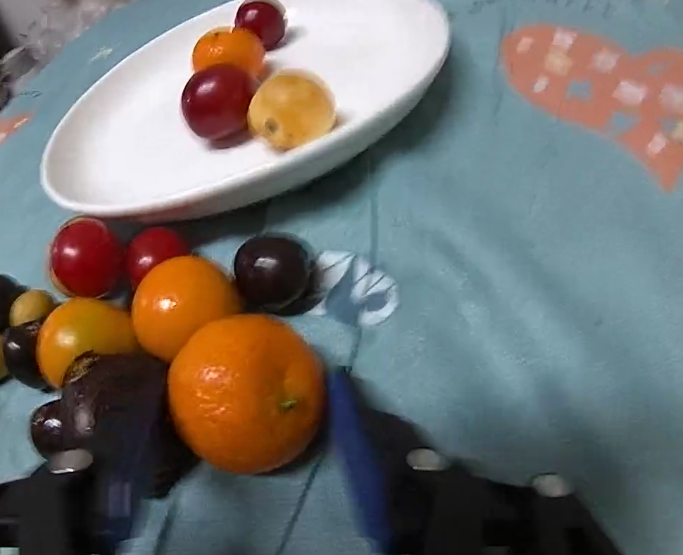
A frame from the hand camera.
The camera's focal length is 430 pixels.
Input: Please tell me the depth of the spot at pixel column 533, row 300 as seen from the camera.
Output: 12.8 cm
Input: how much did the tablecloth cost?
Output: can't tell from the photo
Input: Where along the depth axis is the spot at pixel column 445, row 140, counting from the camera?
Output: 17.9 cm
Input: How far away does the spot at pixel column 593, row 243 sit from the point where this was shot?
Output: 13.2 cm
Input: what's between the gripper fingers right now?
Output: An orange fruit with a small green stem spot is between the fingers.
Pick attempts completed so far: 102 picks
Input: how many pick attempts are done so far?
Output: 102 picks have been completed so far.
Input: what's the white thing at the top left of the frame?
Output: a white oval plate
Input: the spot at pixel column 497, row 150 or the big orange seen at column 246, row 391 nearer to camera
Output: the big orange seen at column 246, row 391
